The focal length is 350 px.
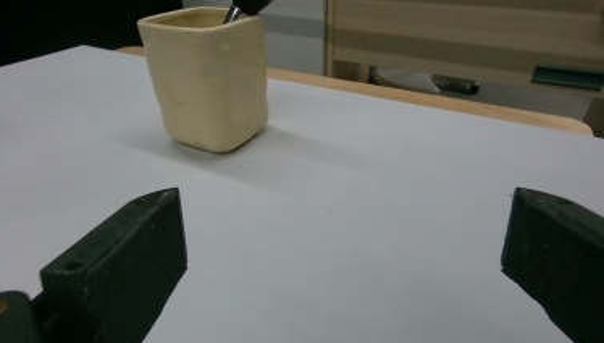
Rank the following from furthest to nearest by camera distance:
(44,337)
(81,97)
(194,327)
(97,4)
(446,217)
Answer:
(97,4), (81,97), (446,217), (194,327), (44,337)

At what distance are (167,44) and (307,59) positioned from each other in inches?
54.60

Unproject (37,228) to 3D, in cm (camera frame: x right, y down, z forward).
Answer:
(-18.5, 4.0, 24.8)

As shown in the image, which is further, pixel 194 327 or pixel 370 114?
pixel 370 114

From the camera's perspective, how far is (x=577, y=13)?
107.9cm

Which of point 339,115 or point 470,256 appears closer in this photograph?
point 470,256

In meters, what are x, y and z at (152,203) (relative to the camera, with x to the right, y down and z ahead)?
(-0.032, 0.007, 0.075)

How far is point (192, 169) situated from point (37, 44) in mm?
1405

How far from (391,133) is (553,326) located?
0.729 feet

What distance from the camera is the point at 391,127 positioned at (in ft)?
1.23

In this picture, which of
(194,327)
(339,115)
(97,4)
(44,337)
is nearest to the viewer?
(44,337)

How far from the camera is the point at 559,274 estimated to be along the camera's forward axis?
0.07 m

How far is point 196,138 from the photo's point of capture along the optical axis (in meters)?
0.32

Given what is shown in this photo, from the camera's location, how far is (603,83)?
3.725ft

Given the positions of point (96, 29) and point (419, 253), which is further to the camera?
point (96, 29)

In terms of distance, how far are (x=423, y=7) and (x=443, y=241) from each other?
1.29 m

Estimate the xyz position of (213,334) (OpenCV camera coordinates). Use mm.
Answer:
(-45, 84, 179)

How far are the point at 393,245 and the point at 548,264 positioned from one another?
0.16 meters

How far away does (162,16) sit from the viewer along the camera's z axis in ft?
1.01

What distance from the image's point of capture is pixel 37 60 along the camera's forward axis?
0.58m

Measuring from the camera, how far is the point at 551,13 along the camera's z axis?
1.11 m

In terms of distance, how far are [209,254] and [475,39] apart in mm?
1355

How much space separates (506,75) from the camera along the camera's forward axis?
1.27m
